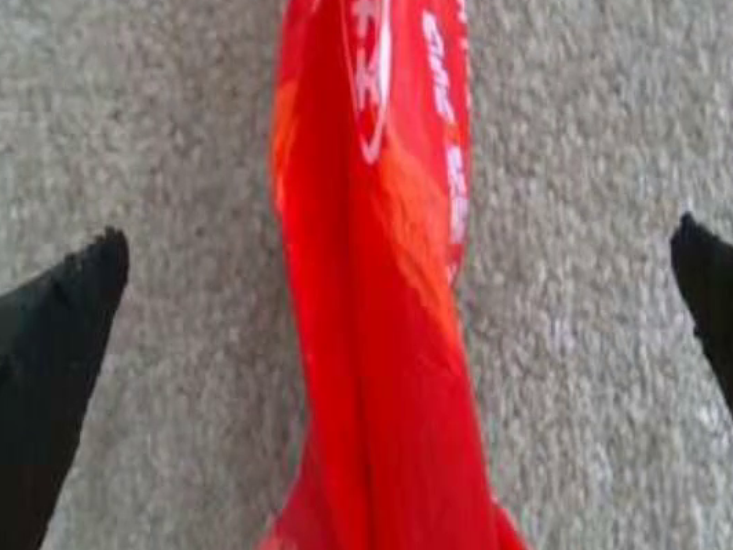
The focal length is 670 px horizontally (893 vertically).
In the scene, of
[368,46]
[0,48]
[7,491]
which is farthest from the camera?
[0,48]

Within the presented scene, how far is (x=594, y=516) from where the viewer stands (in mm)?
150

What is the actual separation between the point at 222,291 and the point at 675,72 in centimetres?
10.7

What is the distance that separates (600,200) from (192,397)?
0.095 meters

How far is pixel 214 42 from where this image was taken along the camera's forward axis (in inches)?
5.54

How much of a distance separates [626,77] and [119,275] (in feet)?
0.368

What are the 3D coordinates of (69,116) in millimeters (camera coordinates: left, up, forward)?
(62, 25, 138)

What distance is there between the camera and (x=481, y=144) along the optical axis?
149 mm

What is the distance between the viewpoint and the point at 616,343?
15.1 centimetres

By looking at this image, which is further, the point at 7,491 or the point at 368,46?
the point at 368,46

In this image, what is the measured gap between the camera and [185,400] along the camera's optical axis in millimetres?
141

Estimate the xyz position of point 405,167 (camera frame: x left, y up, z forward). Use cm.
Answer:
(-0.7, 1.4, 11.6)

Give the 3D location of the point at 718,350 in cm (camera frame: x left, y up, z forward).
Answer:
(-5.8, -0.9, 11.3)

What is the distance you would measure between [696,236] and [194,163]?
9.7cm

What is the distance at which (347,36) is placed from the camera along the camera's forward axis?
11.7 cm

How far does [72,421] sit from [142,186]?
0.160ft

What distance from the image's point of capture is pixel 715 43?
15.3 cm

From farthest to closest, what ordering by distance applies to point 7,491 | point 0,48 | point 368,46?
point 0,48, point 368,46, point 7,491

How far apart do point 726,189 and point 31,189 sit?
152mm

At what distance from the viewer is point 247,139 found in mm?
142

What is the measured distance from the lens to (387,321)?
0.370ft

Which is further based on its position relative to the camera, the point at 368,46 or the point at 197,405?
the point at 197,405

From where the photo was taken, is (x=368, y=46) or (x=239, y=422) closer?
(x=368, y=46)
